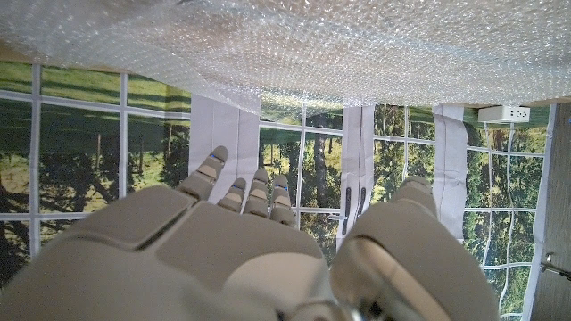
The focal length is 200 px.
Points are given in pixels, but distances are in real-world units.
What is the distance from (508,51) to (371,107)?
0.299 metres

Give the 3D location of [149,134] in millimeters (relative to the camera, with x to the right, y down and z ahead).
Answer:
(-295, -64, 417)

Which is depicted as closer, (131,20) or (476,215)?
(131,20)

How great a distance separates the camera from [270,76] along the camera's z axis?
1.262ft

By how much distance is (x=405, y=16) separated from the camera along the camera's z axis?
20.8 centimetres

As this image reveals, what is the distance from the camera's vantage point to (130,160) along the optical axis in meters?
0.409

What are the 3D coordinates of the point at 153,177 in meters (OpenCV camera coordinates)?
(-0.292, 0.021, 0.424)

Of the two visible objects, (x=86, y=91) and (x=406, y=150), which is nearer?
(x=86, y=91)

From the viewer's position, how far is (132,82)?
1.307 ft

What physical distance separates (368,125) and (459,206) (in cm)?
43.6

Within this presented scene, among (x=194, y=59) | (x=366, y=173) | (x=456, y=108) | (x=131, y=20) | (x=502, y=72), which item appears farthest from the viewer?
(x=456, y=108)

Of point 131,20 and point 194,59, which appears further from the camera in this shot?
point 194,59

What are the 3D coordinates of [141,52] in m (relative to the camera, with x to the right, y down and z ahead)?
(-0.204, -0.147, 0.273)

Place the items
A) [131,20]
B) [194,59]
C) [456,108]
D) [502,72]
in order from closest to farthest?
[131,20] → [194,59] → [502,72] → [456,108]

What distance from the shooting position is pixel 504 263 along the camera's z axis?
2.451 feet

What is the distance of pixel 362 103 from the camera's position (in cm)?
55.8

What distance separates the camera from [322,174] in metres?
0.539

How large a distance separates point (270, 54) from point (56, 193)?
0.462 m

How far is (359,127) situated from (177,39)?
466mm

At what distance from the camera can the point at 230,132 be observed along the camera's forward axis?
1.514 ft

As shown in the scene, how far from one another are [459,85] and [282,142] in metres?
0.415

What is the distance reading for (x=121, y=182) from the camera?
0.407 meters

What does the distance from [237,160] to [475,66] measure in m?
0.482
